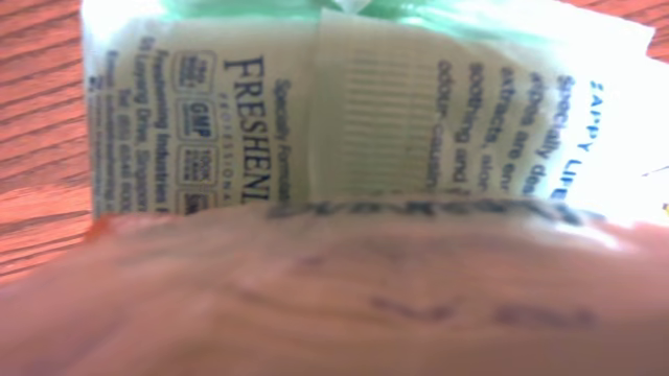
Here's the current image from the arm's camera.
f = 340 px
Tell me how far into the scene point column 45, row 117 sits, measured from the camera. 13.4 cm.
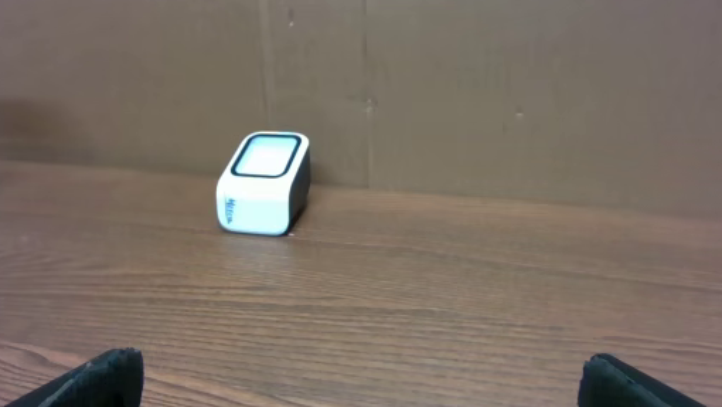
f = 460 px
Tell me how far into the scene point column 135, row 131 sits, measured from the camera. 73.1 cm.
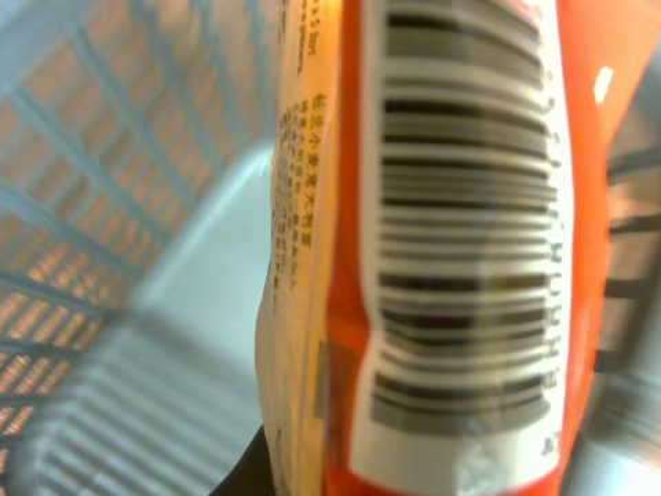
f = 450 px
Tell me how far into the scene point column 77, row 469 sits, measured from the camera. 34.4 cm.
